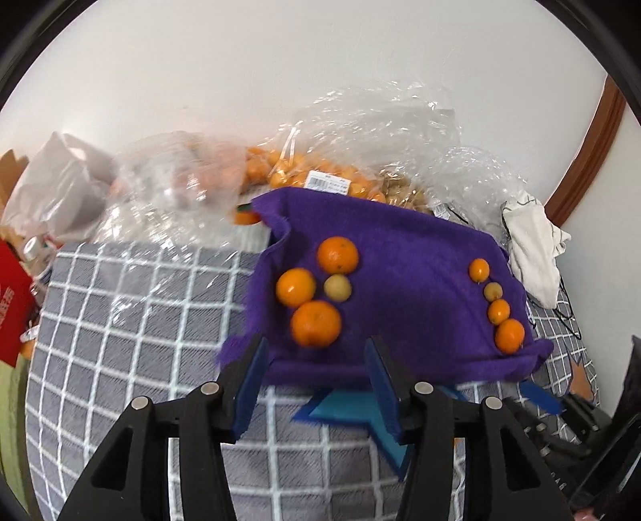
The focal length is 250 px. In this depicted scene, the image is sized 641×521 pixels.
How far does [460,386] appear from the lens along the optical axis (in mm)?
205

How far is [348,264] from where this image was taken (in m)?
0.24

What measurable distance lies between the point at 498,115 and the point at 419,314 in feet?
1.36

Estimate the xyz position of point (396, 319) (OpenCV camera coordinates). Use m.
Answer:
(0.081, 0.042, 0.236)

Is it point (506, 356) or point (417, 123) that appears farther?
point (417, 123)

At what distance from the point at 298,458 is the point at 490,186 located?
49.1 centimetres

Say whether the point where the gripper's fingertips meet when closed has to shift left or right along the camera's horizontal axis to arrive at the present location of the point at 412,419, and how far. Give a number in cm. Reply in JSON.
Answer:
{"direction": "right", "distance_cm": 3.2}

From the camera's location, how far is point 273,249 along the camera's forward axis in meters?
0.21

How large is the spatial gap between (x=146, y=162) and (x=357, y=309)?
291 mm

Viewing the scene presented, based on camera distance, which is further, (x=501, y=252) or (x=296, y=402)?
(x=501, y=252)

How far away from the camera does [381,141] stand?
0.32 meters

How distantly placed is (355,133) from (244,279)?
25.6 cm

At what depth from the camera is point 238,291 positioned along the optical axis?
21.9 centimetres

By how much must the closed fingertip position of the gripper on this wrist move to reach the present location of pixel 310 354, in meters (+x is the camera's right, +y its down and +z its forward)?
(-0.005, 0.029, 0.068)

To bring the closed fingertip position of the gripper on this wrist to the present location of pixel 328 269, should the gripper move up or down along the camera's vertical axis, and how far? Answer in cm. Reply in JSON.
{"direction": "up", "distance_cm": 4.3}

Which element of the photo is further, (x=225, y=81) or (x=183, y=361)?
(x=225, y=81)

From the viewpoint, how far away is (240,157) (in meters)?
0.28

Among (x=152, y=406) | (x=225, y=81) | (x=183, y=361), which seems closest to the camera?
(x=152, y=406)

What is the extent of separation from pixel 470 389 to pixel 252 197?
0.35m

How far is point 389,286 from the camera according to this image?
258 millimetres

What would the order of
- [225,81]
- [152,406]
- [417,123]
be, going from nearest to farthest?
[152,406], [225,81], [417,123]

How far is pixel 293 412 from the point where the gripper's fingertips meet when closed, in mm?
85

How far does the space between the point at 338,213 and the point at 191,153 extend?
19.6 cm

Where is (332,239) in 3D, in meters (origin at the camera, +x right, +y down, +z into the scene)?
(0.016, -0.037, 0.241)

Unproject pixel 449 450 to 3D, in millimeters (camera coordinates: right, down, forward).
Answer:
(36, 46, 47)

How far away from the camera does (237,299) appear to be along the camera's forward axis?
21.5cm

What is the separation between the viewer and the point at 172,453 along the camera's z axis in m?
0.13
